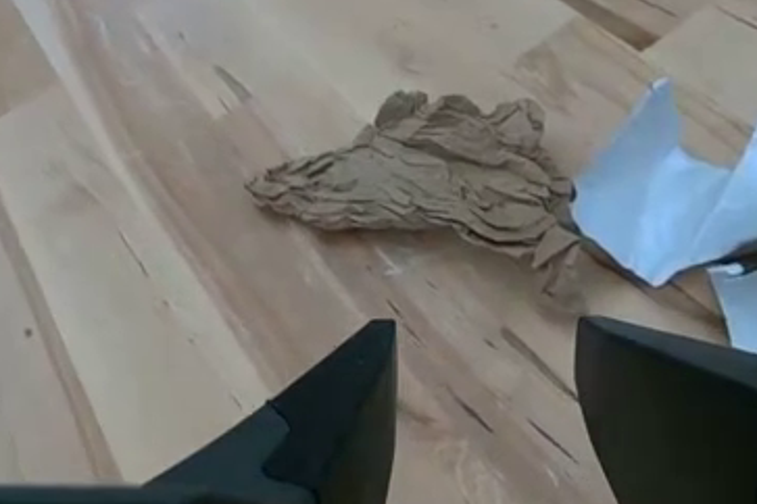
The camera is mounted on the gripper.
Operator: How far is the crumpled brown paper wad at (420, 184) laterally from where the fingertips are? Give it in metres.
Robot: Left 0.012 metres
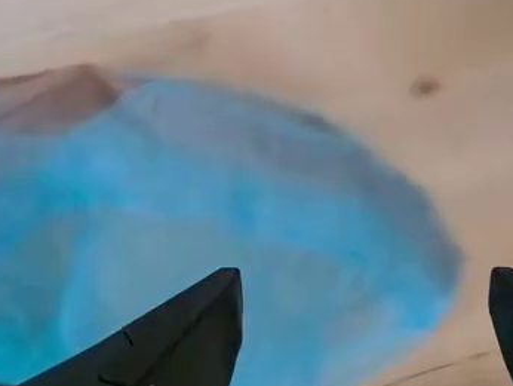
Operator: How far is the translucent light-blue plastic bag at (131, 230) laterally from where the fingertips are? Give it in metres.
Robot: Left 0.091 metres
